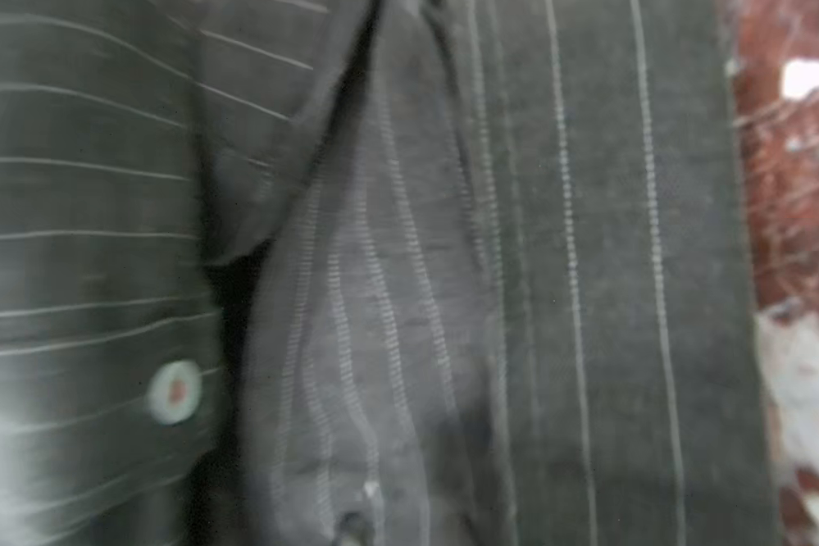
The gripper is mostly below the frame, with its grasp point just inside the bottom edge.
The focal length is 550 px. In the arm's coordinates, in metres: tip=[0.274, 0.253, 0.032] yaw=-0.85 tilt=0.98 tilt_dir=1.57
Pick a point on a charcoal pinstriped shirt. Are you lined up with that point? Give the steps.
Charcoal pinstriped shirt: pixel (404, 151)
Going straight down, the gripper lands at: (433, 521)
Gap right in the image ≈ 0.004 m
Gap up in the image ≈ 0.063 m
Image right, in the arm's axes = (cos(yaw), sin(yaw)) = (cos(-0.85), sin(-0.85)) = (0.660, -0.751)
Image up, in the arm's axes = (-sin(yaw), cos(yaw)) = (0.751, 0.660)
Move = gap right × image right + gap up × image up = 0.004 × (0.660, -0.751) + 0.063 × (0.751, 0.660) = (0.050, 0.039) m
Target = tip + move = (0.274, 0.253) + (0.050, 0.039) = (0.324, 0.292) m
Distance to move = √(0.050² + 0.039²) = 0.063 m
Lined up (within 0.02 m)? 0.063 ≥ 0.02, so no
